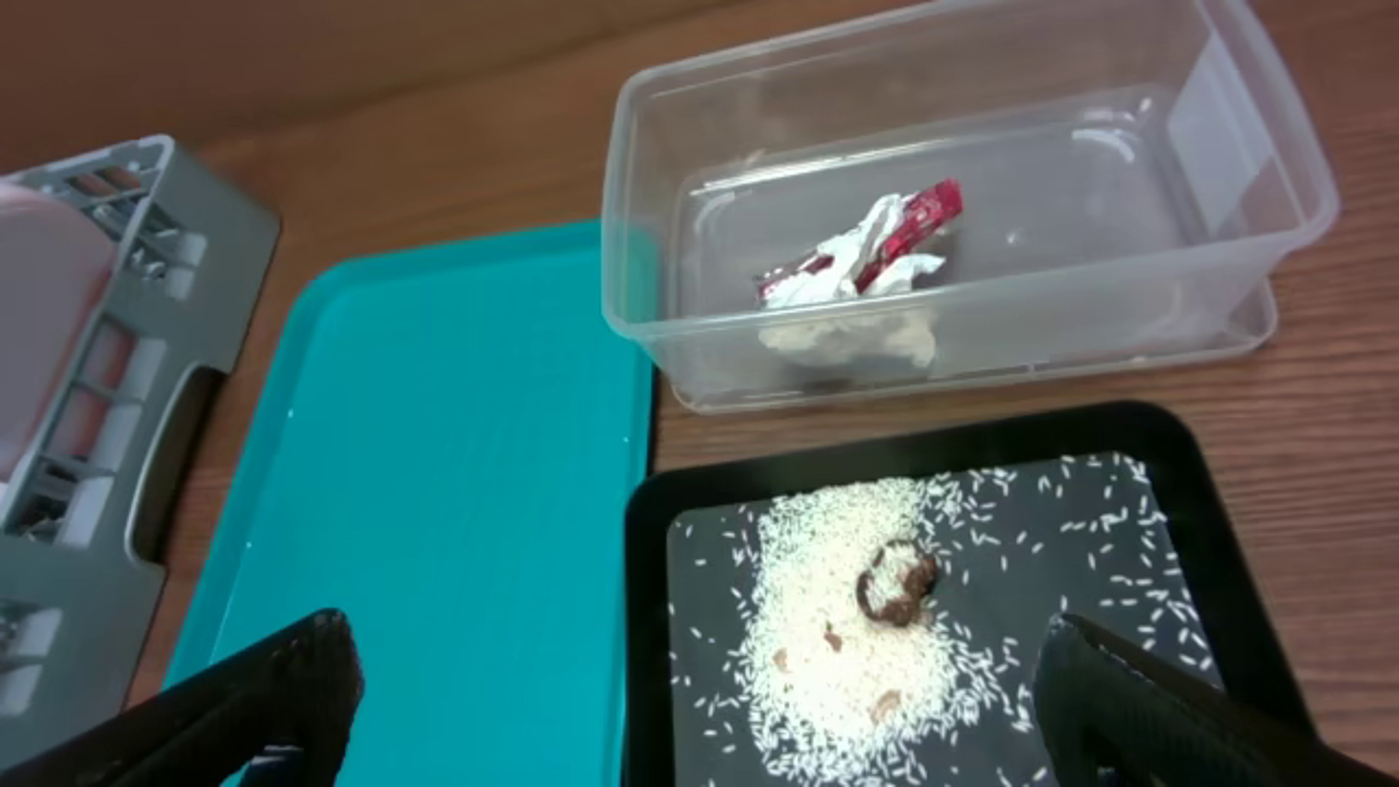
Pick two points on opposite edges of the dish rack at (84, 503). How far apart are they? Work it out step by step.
Actual span: about 39.6 cm
Edge pixels: (137, 657), (141, 141)
Span in pixels = sqrt((141 - 137)^2 + (657 - 141)^2) = 516 px
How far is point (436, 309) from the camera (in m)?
0.530
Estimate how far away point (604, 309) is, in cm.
35.4
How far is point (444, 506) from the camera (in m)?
0.452
